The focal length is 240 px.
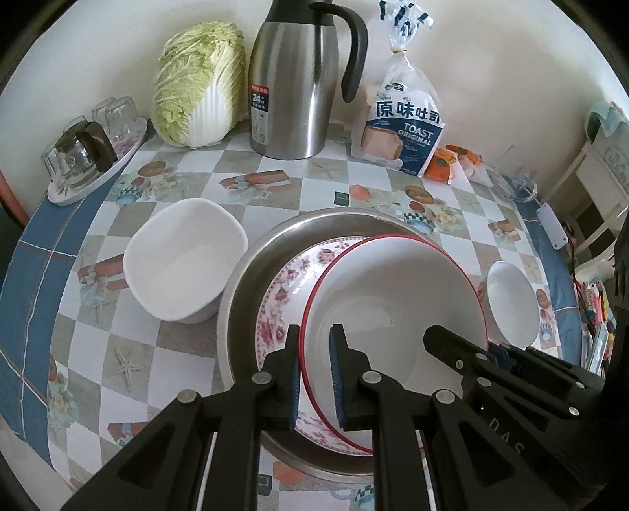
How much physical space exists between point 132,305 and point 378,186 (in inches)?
14.16

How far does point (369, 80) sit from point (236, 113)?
0.692 feet

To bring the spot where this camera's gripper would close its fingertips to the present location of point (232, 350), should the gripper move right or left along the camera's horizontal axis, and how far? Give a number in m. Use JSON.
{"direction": "left", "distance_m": 0.054}

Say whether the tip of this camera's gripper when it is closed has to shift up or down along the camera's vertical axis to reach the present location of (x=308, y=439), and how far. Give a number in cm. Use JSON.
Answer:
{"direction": "down", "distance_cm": 7.6}

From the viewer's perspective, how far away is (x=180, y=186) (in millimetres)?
291

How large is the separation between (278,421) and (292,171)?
0.325 meters

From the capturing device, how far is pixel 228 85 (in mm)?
245

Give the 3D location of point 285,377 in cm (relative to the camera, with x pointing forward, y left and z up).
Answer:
(8.3, 1.0, -4.0)

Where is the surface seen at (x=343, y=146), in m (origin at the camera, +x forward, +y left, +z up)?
(0.380, -0.052, 0.216)

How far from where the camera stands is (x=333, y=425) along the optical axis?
89mm

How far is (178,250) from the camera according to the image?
0.233 meters

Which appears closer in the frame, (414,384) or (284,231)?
(414,384)

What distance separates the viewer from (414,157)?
32.9 centimetres

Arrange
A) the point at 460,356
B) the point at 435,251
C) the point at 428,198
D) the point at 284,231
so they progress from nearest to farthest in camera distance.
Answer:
the point at 460,356, the point at 435,251, the point at 284,231, the point at 428,198

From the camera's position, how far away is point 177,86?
209 mm

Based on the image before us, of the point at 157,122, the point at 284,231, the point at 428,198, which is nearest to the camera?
the point at 284,231

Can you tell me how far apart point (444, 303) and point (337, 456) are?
0.414ft

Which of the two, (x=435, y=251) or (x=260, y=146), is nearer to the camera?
(x=435, y=251)

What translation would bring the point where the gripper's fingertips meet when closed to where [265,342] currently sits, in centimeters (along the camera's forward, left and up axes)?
(3.1, 3.3, -1.6)

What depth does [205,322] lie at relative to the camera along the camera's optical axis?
21.5cm

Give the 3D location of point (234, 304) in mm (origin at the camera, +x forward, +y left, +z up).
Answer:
(166, 57, -24)

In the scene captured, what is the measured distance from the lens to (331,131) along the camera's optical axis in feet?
1.309

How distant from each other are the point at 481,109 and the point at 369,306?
52.5 centimetres

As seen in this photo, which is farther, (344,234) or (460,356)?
(344,234)

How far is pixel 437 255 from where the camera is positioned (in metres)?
0.134

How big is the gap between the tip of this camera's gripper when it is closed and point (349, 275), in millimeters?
41

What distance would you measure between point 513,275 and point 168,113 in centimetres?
51.9
